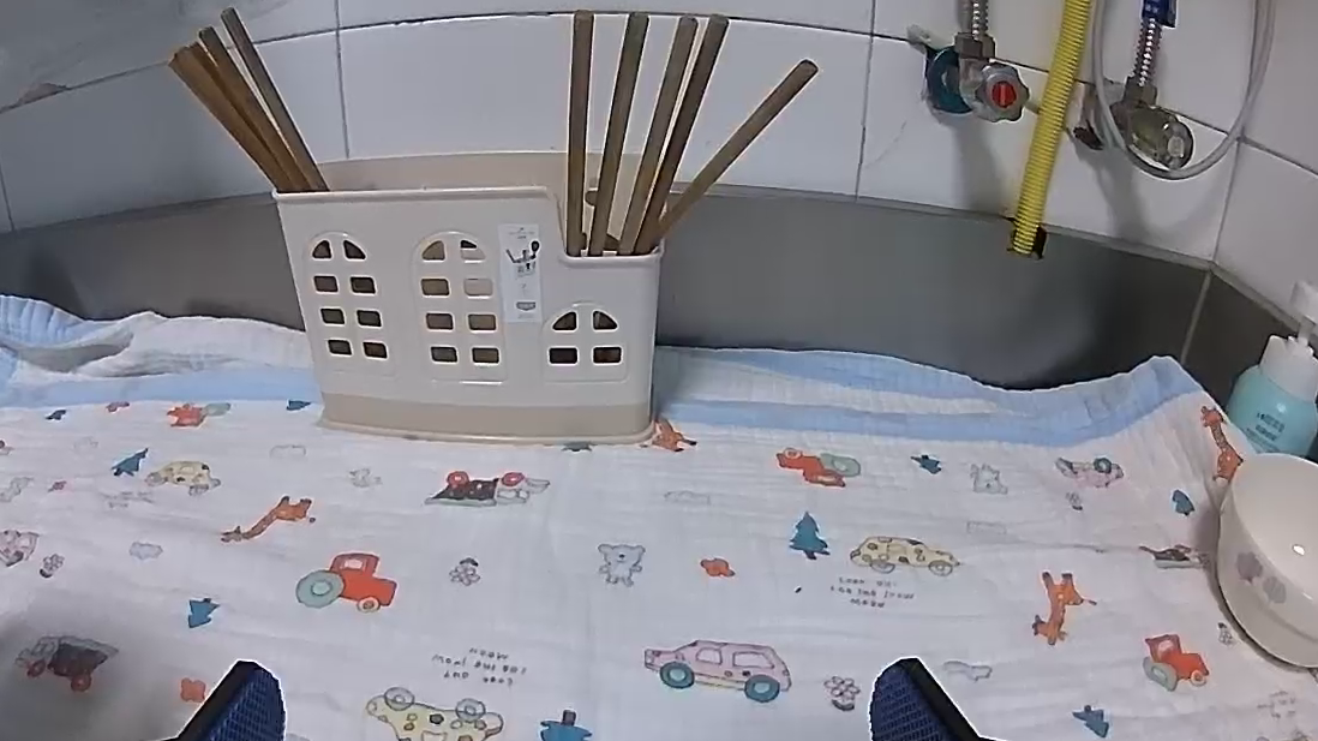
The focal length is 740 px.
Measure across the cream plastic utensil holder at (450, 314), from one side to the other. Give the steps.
Physical size ≈ 15.5 cm
Edges: (468, 155), (468, 438)
Size in the image = 438 - 155 = 283 px
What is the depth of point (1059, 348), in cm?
44.6
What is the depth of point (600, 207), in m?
0.307
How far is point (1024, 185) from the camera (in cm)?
39.7
